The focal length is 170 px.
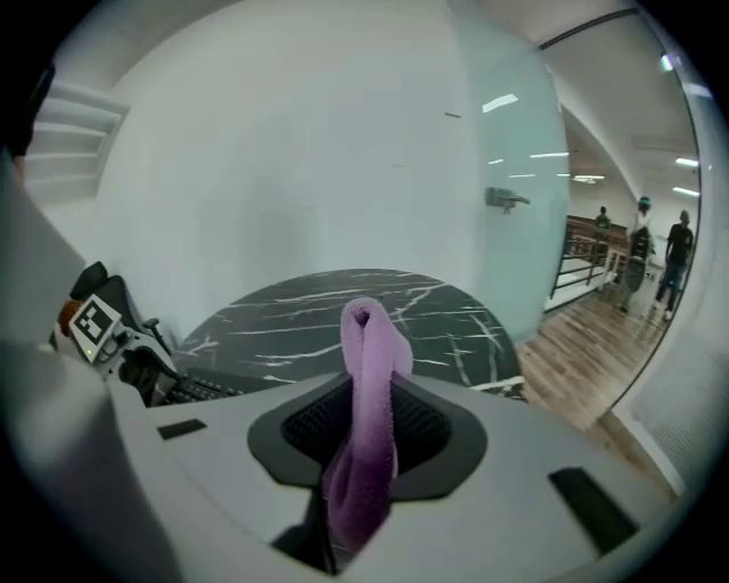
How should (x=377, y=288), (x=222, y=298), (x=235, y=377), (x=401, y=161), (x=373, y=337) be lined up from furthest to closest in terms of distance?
(x=222, y=298) > (x=401, y=161) > (x=377, y=288) > (x=235, y=377) > (x=373, y=337)

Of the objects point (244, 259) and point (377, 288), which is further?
point (244, 259)

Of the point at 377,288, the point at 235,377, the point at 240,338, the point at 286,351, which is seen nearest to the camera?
the point at 235,377

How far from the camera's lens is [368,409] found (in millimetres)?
84

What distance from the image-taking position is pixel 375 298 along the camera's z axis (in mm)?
466

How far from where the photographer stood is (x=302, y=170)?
1.862ft

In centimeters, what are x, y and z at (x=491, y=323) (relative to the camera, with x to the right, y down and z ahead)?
(26.1, 7.3, 31.5)

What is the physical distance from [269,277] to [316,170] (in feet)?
1.591

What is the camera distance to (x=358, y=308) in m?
0.109

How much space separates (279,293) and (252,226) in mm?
327

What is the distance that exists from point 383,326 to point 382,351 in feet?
0.051

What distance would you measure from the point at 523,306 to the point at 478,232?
60.6cm

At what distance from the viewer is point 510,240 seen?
664 mm

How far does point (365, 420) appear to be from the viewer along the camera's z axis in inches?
3.35

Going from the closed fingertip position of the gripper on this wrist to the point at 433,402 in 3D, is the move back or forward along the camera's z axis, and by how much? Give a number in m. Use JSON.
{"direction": "back", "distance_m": 0.044}

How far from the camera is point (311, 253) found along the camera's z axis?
2.262ft

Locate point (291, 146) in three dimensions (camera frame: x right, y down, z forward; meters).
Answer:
(-0.300, -0.559, 0.522)

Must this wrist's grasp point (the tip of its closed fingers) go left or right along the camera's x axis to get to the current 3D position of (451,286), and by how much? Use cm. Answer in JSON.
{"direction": "right", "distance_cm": 26.6}

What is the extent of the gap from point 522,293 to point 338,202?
3.629 feet

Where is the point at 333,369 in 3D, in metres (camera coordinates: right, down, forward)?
(-0.055, 0.127, 0.254)

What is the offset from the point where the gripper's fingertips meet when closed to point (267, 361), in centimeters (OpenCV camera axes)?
(-17.5, 7.7, 16.4)

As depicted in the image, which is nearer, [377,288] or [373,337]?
[373,337]

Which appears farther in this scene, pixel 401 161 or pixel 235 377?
pixel 401 161

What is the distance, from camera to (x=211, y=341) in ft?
1.055

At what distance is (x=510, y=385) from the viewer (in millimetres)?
183

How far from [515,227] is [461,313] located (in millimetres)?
654

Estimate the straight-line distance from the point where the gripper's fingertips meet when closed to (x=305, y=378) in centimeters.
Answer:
17.9
